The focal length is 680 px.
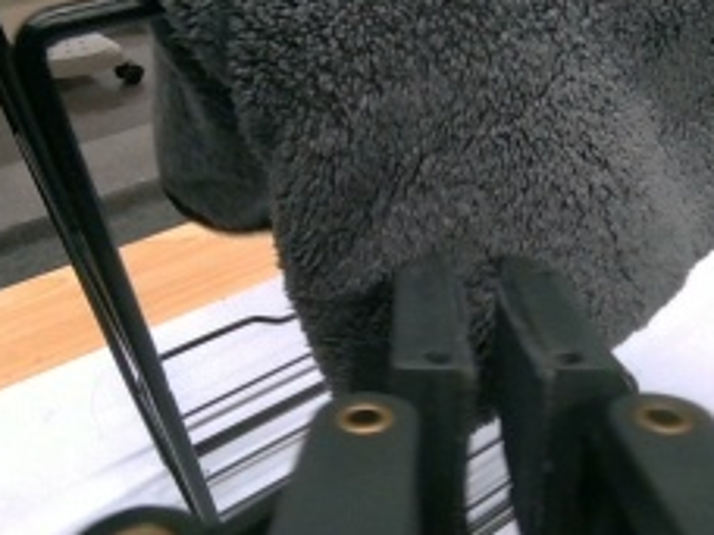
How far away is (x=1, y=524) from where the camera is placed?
31.4 cm

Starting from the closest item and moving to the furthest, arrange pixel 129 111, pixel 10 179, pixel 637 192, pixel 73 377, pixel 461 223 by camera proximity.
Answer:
pixel 461 223, pixel 637 192, pixel 73 377, pixel 10 179, pixel 129 111

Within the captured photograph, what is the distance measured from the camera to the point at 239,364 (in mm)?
380

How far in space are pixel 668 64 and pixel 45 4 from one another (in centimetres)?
136.0

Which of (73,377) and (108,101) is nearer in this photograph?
(73,377)

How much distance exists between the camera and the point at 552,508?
7.8 centimetres

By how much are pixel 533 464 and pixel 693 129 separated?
9.6 cm

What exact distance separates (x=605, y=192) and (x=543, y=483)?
6.3 centimetres

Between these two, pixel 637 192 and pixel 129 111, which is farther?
pixel 129 111

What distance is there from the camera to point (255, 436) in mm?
348

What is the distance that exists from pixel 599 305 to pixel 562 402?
0.058 m

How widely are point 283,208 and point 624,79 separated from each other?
2.78 inches

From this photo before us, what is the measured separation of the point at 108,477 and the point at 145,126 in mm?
1443

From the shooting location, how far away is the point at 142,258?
463 millimetres

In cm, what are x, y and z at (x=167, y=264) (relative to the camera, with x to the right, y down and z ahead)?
(-12.4, -0.2, 45.8)

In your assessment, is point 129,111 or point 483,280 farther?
point 129,111

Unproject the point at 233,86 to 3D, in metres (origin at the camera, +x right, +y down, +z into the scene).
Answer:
(-0.019, -0.028, 0.107)

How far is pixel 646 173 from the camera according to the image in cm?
13.4

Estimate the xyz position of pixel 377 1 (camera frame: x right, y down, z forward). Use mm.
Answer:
(3, -43, 109)

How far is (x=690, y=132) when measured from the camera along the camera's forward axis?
5.54 inches

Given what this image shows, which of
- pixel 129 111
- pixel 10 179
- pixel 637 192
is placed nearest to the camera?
pixel 637 192

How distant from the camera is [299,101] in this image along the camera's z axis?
10.9 centimetres

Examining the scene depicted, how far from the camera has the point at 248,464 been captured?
33.6 cm
